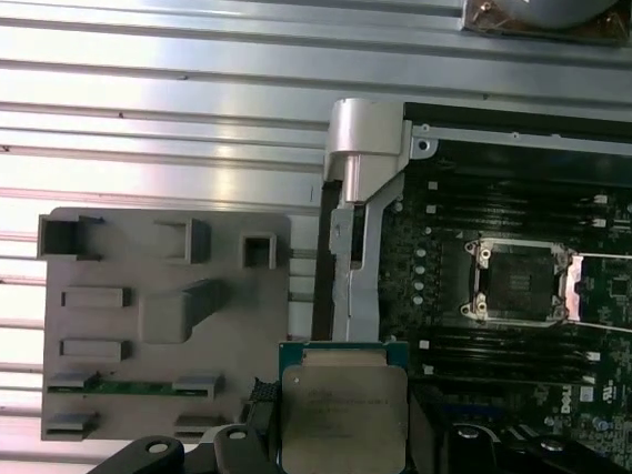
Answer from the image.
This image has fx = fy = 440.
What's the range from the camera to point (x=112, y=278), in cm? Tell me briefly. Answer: About 39.5 cm from the camera.
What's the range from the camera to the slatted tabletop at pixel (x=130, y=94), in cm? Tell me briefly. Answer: About 40.7 cm from the camera.
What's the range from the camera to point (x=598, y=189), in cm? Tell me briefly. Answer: About 39.2 cm from the camera.
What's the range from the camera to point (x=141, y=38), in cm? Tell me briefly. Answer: About 40.8 cm from the camera.
